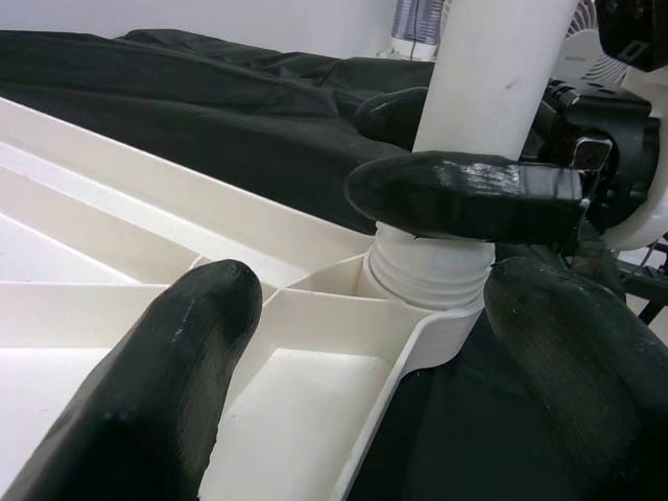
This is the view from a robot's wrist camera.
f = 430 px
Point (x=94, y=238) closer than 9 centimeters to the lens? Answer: no
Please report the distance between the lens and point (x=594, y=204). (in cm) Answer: 15.8 centimeters
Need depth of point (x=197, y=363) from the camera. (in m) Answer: 0.064 meters
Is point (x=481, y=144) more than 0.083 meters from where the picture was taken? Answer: yes
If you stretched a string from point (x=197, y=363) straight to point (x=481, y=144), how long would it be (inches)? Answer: 4.6 inches
